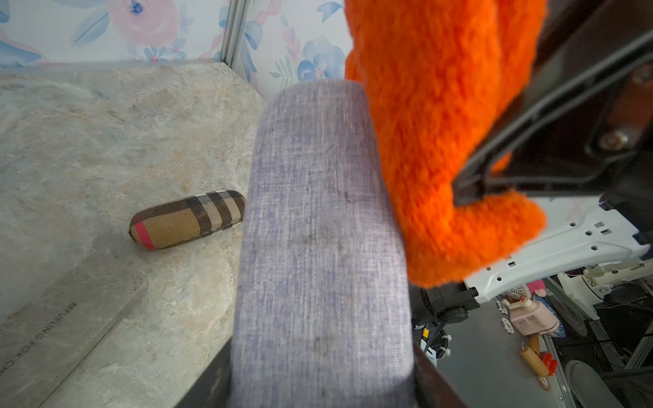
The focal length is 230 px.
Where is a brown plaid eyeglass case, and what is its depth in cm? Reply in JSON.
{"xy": [187, 218], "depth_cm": 31.9}
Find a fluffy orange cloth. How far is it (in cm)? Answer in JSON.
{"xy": [434, 123], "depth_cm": 5.4}
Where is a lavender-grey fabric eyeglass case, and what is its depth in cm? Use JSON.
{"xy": [321, 230], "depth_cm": 7.3}
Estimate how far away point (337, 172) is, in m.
0.079
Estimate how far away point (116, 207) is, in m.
0.315
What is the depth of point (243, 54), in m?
0.716
